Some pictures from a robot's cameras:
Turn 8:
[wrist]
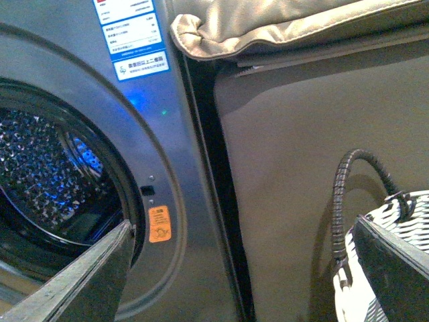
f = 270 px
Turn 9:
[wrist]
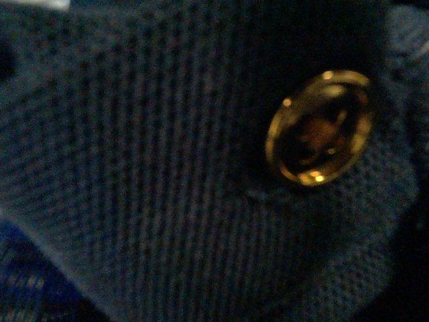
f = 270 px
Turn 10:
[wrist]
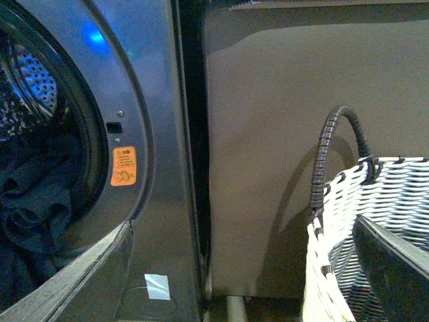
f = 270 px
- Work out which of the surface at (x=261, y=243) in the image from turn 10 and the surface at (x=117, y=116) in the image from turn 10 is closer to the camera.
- the surface at (x=117, y=116) in the image from turn 10
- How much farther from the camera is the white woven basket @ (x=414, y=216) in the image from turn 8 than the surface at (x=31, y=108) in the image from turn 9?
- 27.3 centimetres
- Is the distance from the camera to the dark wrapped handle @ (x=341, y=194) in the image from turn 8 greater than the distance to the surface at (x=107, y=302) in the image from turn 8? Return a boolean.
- true
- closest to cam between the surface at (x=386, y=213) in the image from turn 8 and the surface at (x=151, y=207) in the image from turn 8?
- the surface at (x=386, y=213) in the image from turn 8
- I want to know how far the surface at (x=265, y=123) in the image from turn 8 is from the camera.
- ~33.3 centimetres
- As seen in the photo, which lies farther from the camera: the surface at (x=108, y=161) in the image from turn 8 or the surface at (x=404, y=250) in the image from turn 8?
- the surface at (x=108, y=161) in the image from turn 8
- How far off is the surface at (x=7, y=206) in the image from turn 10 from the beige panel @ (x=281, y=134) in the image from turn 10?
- ~38.4 centimetres
